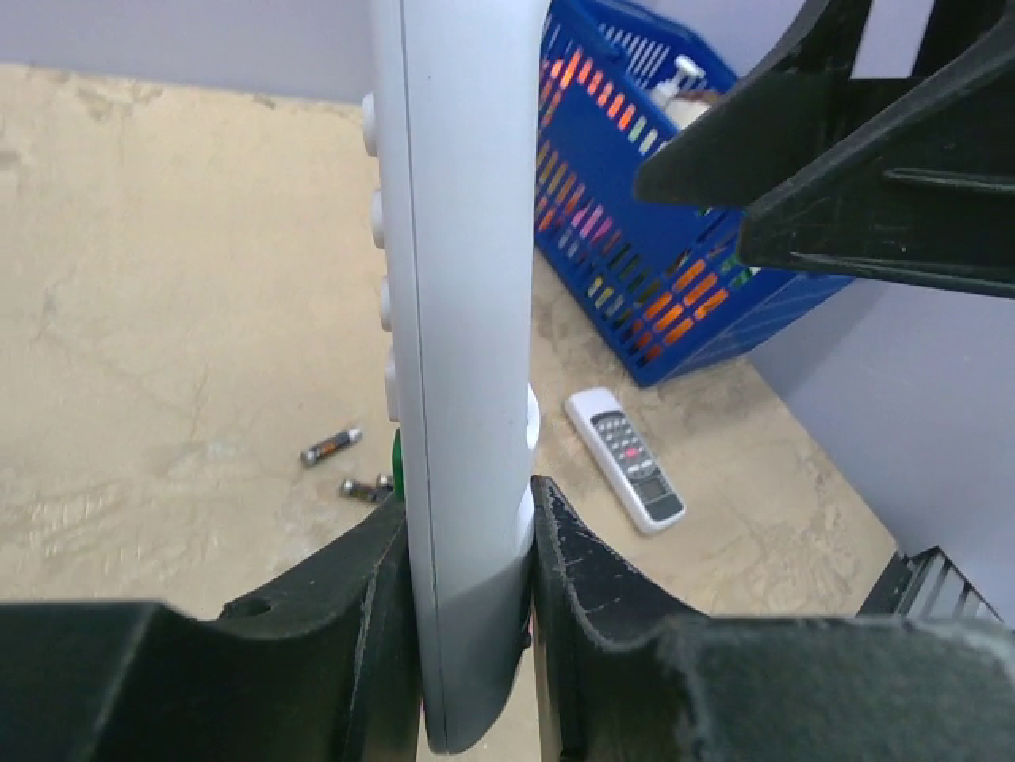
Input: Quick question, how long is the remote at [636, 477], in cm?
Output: 13.2
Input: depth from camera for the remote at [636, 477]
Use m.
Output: 0.508
